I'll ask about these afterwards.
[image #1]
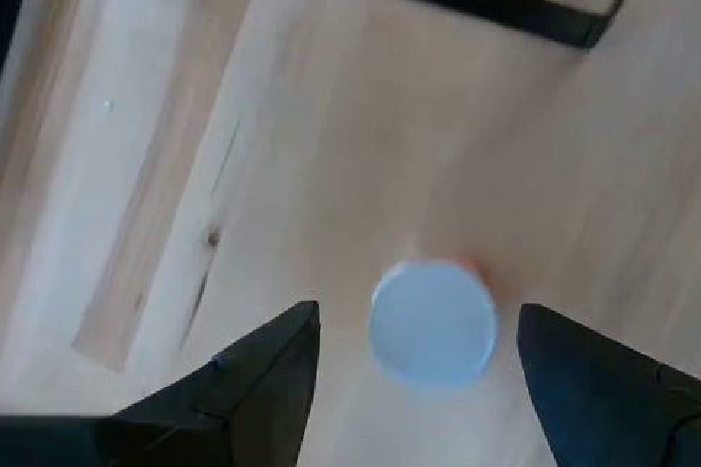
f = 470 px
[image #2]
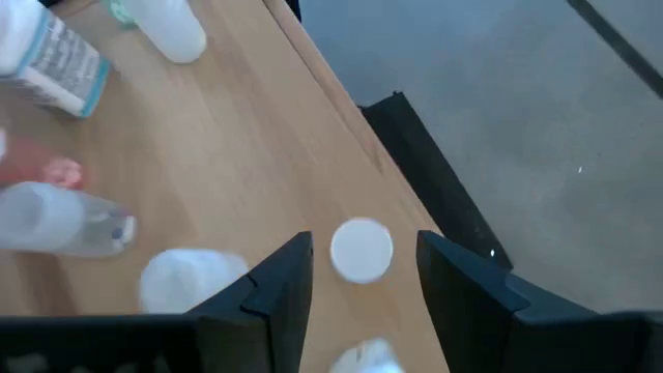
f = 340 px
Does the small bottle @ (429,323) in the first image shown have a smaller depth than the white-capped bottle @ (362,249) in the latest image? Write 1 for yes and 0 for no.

1

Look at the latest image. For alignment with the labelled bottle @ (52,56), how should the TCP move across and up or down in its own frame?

7.0 inches left; 2.3 inches up

